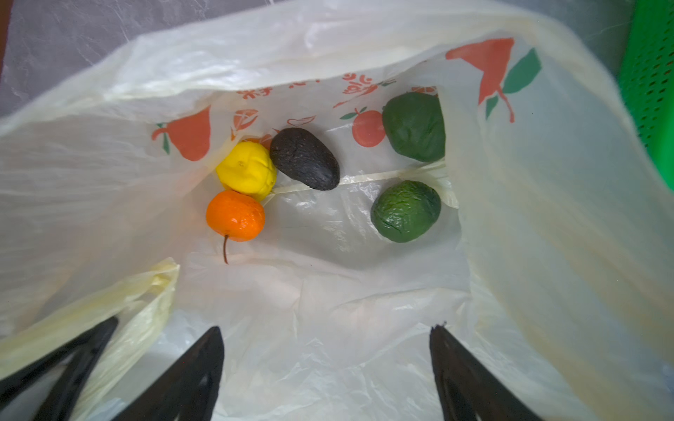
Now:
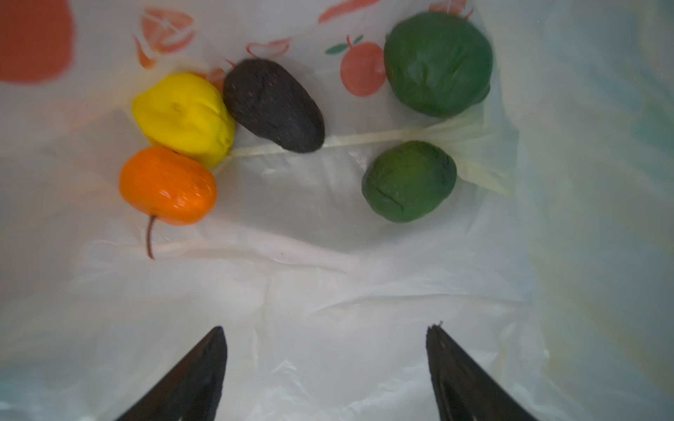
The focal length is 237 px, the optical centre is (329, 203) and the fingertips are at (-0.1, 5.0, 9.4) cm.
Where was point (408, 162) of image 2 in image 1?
[403, 199]
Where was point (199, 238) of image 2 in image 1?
[254, 252]
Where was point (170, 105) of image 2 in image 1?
[237, 162]
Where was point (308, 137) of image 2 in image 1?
[327, 179]
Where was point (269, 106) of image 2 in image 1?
[300, 160]
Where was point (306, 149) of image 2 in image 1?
[326, 188]
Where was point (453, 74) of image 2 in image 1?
[429, 135]
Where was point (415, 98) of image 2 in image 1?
[405, 150]
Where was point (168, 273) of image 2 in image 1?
[237, 273]
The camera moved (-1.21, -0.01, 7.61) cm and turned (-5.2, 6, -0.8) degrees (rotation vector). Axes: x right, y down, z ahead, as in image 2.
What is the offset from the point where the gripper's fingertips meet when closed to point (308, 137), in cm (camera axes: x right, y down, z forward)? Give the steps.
Match in image 1: (327, 179)
Lens distortion: small, but non-square pixels can throw off triangulation
Depth by eye ~ 19.3 cm
Right of the camera ~ -1.7 cm
Down from the camera ~ -5.1 cm
Offset = (right, down, depth) - fingertips = (-1.7, -5.1, 19.3) - (-0.1, 5.0, 9.4) = (-1.6, -10.1, 9.9) cm
Would the fingertips close on that exact spot? no
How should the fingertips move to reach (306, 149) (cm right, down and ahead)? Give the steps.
Match in image 1: (326, 188)
Lens distortion: small, but non-square pixels can throw off triangulation
Depth by eye ~ 20.0 cm
Right of the camera ~ -1.9 cm
Down from the camera ~ -4.3 cm
Offset = (right, down, depth) - fingertips = (-1.9, -4.3, 20.0) - (-0.1, 5.0, 9.4) = (-1.8, -9.3, 10.6) cm
Would the fingertips close on that exact spot? no
